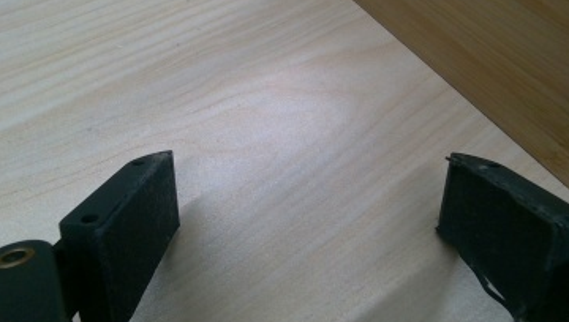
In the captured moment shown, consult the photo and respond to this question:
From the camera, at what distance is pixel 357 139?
119mm

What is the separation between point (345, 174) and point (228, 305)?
0.176 feet

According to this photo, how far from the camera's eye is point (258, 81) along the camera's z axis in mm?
130

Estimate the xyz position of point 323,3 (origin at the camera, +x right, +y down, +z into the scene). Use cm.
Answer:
(1.7, -6.9, 14.9)

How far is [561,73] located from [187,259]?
0.121 metres

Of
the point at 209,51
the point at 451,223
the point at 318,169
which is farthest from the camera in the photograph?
the point at 209,51

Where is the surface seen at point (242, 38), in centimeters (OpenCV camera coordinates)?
(-1.7, -5.0, 13.9)

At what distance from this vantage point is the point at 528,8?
0.315ft

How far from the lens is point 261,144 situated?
11.8cm

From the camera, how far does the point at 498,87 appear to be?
116 mm

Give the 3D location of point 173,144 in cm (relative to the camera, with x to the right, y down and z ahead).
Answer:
(-3.8, -0.6, 11.7)

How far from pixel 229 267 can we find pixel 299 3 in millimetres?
114

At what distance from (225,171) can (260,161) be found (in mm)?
12

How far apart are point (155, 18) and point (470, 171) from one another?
13.3cm

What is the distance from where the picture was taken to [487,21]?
4.23 inches

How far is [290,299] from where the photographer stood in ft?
0.315

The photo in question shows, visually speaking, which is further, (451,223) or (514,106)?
(514,106)

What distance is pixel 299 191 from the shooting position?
110 millimetres

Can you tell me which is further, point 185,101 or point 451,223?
point 185,101

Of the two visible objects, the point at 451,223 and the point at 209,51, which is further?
the point at 209,51

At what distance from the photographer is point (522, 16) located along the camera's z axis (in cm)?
9.8

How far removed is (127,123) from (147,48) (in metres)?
0.036

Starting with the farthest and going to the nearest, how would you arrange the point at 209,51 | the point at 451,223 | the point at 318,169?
1. the point at 209,51
2. the point at 318,169
3. the point at 451,223
